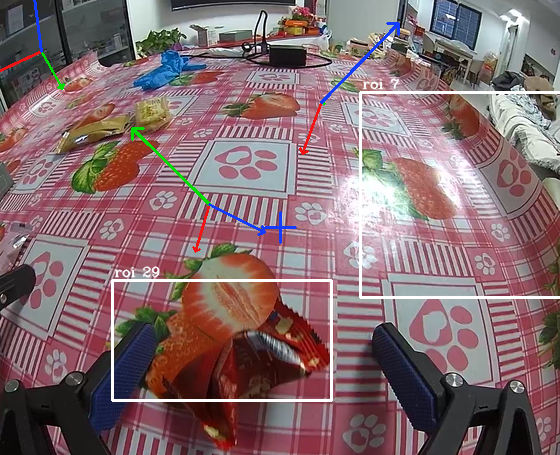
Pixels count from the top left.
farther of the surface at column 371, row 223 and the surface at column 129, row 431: surface at column 371, row 223
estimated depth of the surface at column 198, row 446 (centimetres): 7
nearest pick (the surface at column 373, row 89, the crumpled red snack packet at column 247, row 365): crumpled red snack packet at column 247, row 365
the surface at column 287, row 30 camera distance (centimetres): 247
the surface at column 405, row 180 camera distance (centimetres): 19
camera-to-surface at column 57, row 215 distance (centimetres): 15
